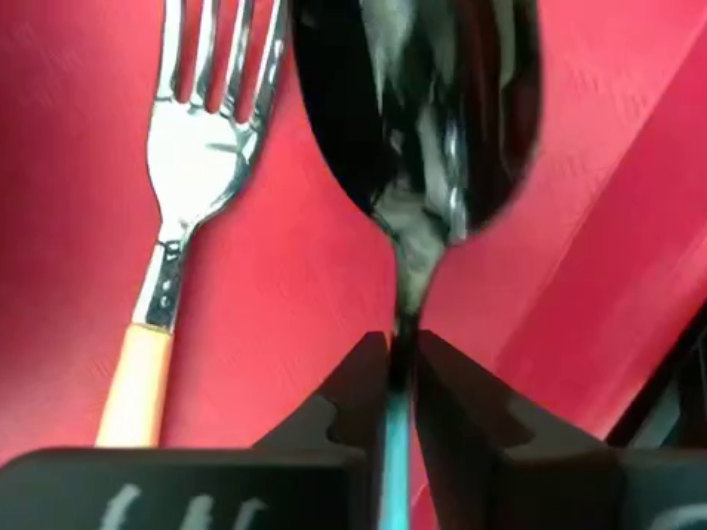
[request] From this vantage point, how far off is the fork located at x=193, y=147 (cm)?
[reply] 9.8
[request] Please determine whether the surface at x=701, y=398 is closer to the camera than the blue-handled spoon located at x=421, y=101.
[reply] no
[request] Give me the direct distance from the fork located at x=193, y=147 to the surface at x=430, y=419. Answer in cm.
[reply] 7.1
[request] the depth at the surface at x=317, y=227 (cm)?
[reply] 10.5
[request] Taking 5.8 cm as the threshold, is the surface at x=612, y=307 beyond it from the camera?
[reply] yes
